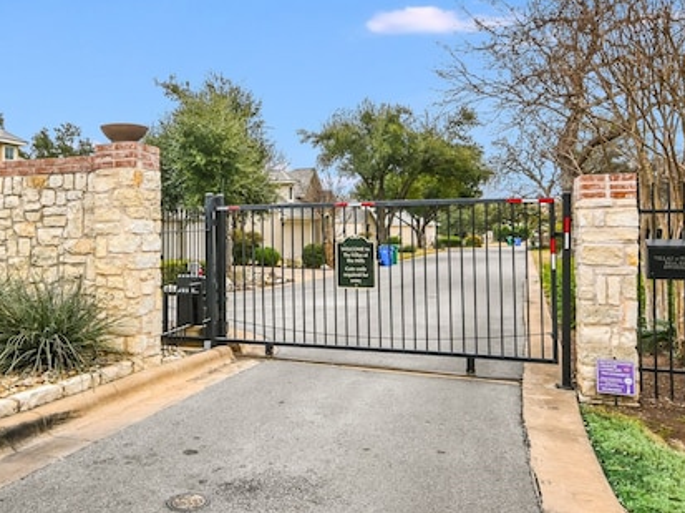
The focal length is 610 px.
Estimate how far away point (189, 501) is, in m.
3.600
